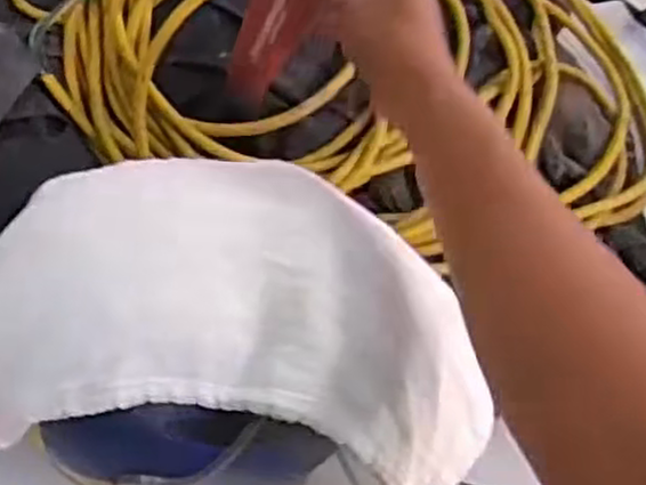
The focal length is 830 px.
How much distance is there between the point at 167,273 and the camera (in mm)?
489

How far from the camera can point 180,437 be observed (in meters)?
0.488

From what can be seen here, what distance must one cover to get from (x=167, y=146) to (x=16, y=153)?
0.127 metres

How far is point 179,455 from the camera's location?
0.493 meters

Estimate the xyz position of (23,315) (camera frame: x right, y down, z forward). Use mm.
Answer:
(-184, 46, 493)

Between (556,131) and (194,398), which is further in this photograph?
(556,131)

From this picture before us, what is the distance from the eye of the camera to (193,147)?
0.698 m

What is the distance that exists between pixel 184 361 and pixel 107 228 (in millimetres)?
98

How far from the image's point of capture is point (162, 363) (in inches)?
18.56

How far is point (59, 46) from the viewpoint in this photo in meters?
0.703

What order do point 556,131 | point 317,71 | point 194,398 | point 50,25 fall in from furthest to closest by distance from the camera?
1. point 556,131
2. point 317,71
3. point 50,25
4. point 194,398

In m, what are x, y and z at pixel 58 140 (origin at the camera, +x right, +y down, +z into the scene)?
(-0.224, -0.086, 0.678)

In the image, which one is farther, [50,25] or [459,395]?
[50,25]

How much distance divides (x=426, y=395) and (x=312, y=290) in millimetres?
107

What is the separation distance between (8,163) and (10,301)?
0.196m

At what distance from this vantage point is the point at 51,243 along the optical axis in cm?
50.9

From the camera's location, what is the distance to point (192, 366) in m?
0.471

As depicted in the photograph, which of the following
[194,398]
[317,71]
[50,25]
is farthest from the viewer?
[317,71]

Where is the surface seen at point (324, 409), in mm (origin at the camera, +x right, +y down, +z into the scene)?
(-1, 91, 466)

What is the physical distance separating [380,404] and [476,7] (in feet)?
1.691

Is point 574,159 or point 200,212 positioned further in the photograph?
point 574,159

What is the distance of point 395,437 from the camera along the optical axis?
51.0 centimetres

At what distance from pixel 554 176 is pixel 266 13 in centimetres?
37.3
